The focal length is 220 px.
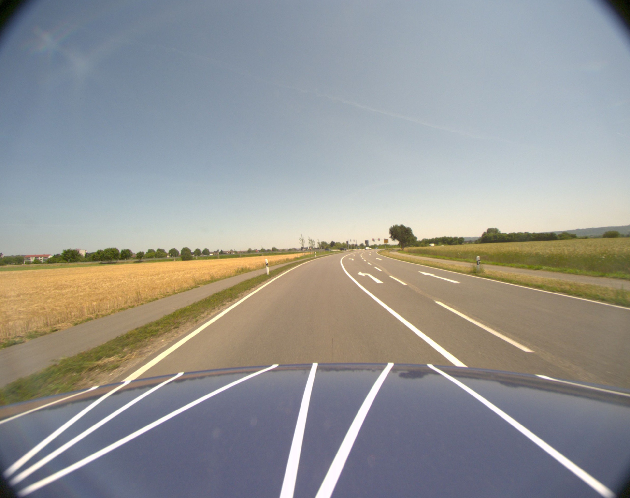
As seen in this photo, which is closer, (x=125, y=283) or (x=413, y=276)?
(x=413, y=276)

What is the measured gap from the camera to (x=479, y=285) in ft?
30.7

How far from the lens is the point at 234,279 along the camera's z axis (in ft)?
67.9

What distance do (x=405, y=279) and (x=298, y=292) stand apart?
5.90 m

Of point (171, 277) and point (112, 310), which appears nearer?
point (112, 310)

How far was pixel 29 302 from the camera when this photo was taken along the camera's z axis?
1103 centimetres

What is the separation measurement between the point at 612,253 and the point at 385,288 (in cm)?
1291

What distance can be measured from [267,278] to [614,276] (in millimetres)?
17176

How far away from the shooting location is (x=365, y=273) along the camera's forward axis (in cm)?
1459

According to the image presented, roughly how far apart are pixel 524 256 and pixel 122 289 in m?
28.4

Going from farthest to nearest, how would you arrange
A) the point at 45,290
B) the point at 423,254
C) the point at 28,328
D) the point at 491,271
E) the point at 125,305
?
the point at 423,254, the point at 45,290, the point at 491,271, the point at 125,305, the point at 28,328

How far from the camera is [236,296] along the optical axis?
8.18 m

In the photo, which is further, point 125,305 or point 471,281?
point 125,305

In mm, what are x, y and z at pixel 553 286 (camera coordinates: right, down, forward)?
(9161, 1438, 8560)

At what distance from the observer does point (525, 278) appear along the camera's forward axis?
10.9 meters

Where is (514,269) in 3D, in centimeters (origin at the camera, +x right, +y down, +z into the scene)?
(1404, 140, 1569)

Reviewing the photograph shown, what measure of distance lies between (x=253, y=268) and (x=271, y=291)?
74.7 ft

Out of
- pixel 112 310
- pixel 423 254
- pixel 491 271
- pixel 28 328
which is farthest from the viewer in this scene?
pixel 423 254

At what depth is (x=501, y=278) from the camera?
35.9 ft

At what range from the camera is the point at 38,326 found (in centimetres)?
815

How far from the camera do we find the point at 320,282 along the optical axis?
1097cm

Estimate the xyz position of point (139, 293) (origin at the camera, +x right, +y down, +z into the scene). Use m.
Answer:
(-10.13, 2.56, 12.88)

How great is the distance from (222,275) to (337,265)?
467 inches
